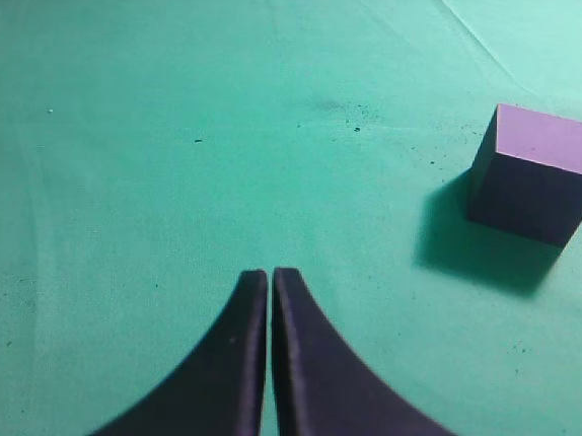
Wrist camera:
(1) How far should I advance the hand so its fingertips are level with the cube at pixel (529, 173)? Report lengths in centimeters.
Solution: 18.1 centimeters ahead.
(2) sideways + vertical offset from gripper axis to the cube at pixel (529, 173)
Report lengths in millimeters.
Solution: Move 156 millimeters right and 34 millimeters down.
